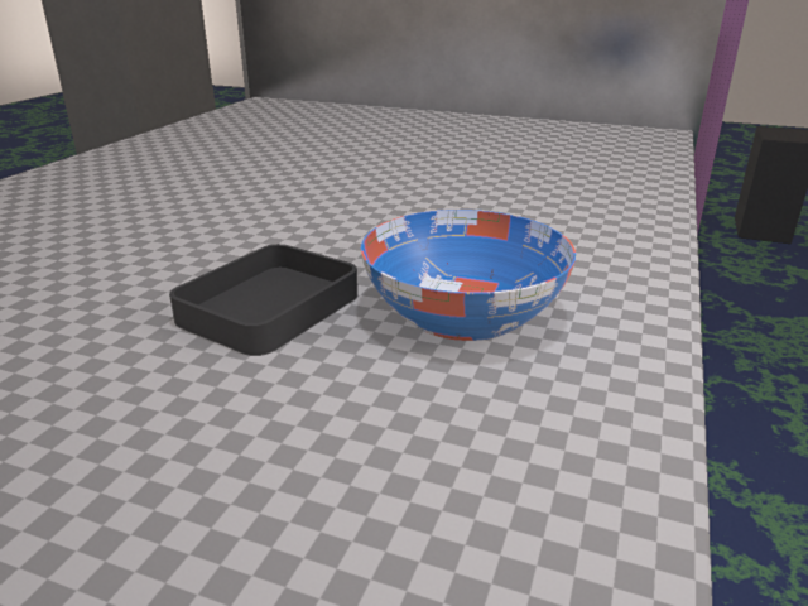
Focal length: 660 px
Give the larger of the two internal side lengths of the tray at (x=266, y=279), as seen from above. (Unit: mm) 128
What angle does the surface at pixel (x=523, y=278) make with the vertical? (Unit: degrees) 41
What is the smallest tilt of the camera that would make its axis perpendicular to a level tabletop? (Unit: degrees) 62
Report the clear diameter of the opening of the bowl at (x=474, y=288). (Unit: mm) 171
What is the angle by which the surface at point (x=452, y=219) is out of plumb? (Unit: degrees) 12
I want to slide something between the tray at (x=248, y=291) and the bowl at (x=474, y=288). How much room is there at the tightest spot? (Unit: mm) 20
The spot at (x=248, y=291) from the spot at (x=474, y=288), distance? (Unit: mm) 204
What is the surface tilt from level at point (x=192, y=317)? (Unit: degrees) 90
